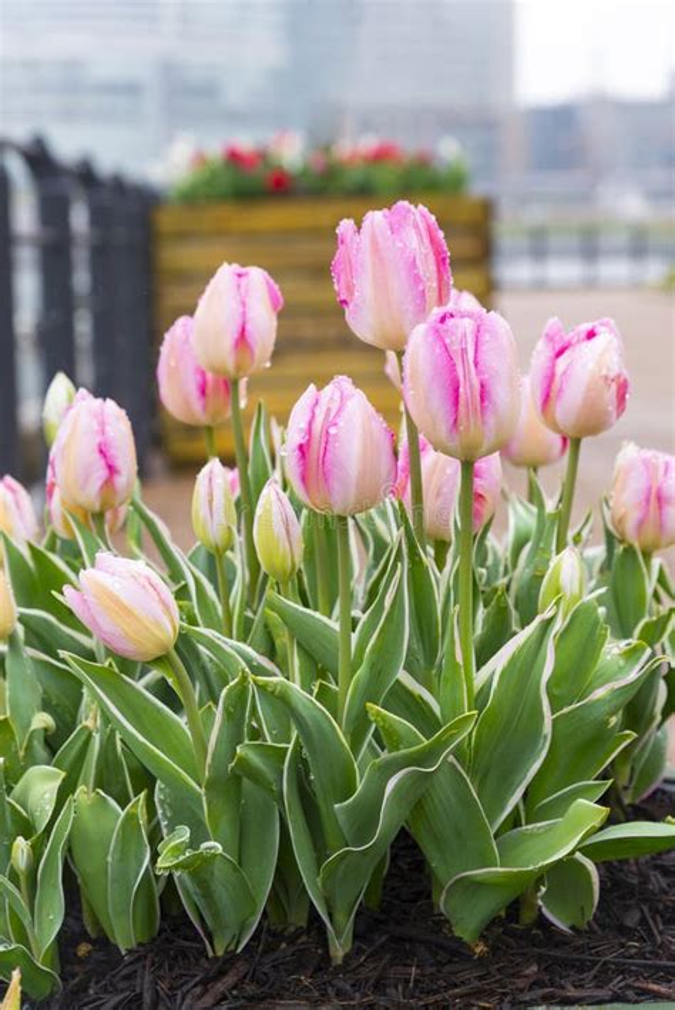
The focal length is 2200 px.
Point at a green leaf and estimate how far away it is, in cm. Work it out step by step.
Location: (513, 722)
Edge pixels: (493, 828), (544, 614)
Size in the image = sqrt((544 - 493)^2 + (828 - 614)^2) = 220 px
Actual size: about 10.6 cm
Distance from the camera = focal length * actual size / size in the image = 2200 * 10.6 / 220 = 106.0 cm
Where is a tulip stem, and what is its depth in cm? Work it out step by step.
Location: (467, 583)
Edge pixels: (464, 460), (467, 708)
Size in the image = sqrt((467 - 464)^2 + (708 - 460)^2) = 248 px
Actual size: about 11.7 cm
Distance from the camera = focal length * actual size / size in the image = 2200 * 11.7 / 248 = 103.8 cm
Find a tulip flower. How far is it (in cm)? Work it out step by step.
Location: (578, 391)
Edge pixels: (558, 550), (584, 325)
Size in the image = sqrt((584 - 558)^2 + (550 - 325)^2) = 226 px
Actual size: about 11.3 cm
Distance from the camera = focal length * actual size / size in the image = 2200 * 11.3 / 226 = 110.0 cm
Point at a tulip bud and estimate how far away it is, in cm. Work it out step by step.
Location: (463, 382)
Edge pixels: (456, 309), (470, 459)
Size in the image = sqrt((470 - 456)^2 + (459 - 309)^2) = 151 px
Actual size: about 6.6 cm
Distance from the camera = focal length * actual size / size in the image = 2200 * 6.6 / 151 = 96.2 cm
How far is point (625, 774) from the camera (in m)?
1.263
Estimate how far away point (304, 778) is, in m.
1.079
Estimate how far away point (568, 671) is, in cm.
109.6
